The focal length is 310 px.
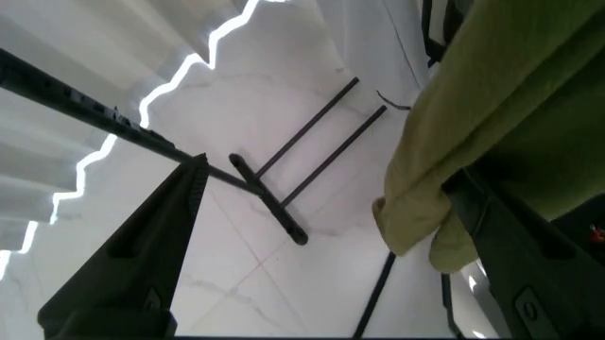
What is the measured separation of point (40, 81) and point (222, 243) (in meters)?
0.750

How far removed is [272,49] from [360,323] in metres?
1.022

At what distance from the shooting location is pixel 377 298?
0.840 m

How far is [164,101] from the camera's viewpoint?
52.28 inches

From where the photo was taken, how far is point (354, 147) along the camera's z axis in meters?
0.990

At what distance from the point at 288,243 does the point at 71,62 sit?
96.2cm

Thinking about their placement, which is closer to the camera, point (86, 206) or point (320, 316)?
point (320, 316)

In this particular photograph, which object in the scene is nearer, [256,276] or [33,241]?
[256,276]

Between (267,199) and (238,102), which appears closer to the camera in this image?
(267,199)

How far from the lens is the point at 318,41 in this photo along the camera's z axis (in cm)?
115.6

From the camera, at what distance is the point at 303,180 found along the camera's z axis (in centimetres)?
101.5

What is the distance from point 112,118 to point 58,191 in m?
1.106

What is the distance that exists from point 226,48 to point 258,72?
225 mm

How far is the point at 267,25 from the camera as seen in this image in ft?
4.166

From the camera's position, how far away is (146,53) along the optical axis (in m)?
1.181

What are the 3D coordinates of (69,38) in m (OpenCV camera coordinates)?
(-0.751, -0.439, 0.987)

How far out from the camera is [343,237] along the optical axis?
3.015 feet

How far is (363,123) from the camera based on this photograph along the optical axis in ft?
3.284

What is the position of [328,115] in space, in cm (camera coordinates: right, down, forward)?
(9.9, -19.5, 105.5)

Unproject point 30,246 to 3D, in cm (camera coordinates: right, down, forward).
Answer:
(-117.7, 32.7, 132.8)

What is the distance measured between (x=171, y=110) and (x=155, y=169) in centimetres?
26.6
